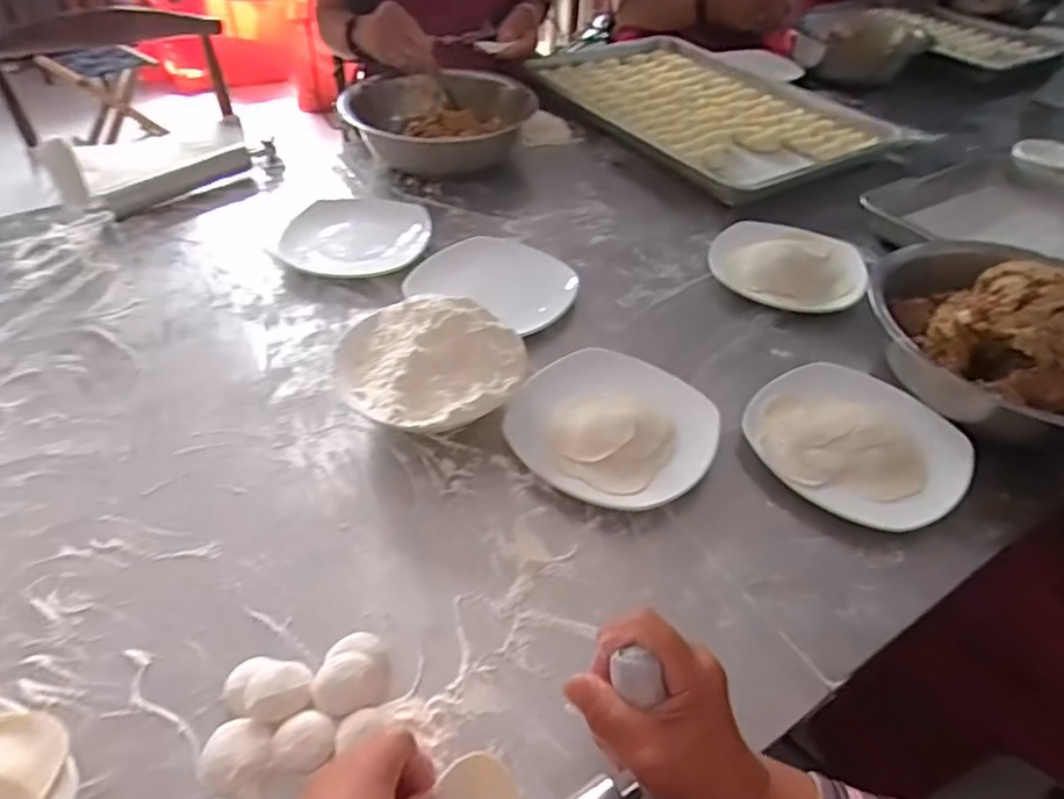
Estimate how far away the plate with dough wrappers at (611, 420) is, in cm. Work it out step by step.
Endpoints: (502, 427), (720, 427)
Actual size ≈ 20.0 cm
Size in pixels = 720 - 502 = 218 px
Focal length ≈ 650 px
Distance = focal length * actual size / size in pixels = 650 * 20.0 / 218 = 59.6 cm
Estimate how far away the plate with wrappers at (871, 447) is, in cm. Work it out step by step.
Endpoints: (752, 396), (961, 501)
Actual size ≈ 21.8 cm
Size in pixels = sqrt((961 - 752)^2 + (501 - 396)^2) = 234 px
Distance = focal length * actual size / size in pixels = 650 * 21.8 / 234 = 60.6 cm
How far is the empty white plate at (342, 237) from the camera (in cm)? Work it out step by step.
Endpoints: (277, 238), (430, 237)
Actual size ≈ 19.3 cm
Size in pixels = sqrt((430 - 277)^2 + (238 - 237)^2) = 153 px
Distance = focal length * actual size / size in pixels = 650 * 19.3 / 153 = 82.0 cm
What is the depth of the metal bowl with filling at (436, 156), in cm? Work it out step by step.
Endpoints: (342, 119), (538, 99)
Actual size ≈ 30.7 cm
Size in pixels = sqrt((538 - 342)^2 + (119 - 99)^2) = 197 px
Distance = focal length * actual size / size in pixels = 650 * 30.7 / 197 = 101.3 cm
